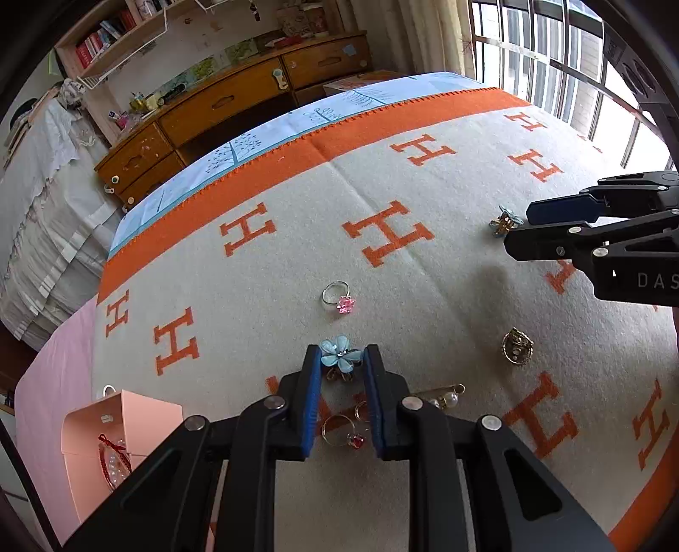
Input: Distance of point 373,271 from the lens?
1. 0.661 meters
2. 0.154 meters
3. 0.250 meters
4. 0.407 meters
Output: 2
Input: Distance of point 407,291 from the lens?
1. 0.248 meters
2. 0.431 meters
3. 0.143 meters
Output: 3
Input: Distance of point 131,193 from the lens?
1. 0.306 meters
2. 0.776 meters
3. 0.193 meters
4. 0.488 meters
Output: 2
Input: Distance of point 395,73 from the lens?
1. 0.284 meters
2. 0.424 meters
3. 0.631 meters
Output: 3
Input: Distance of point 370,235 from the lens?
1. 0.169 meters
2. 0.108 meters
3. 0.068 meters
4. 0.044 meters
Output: 1
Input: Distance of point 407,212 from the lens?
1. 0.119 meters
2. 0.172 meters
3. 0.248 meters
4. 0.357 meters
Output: 2
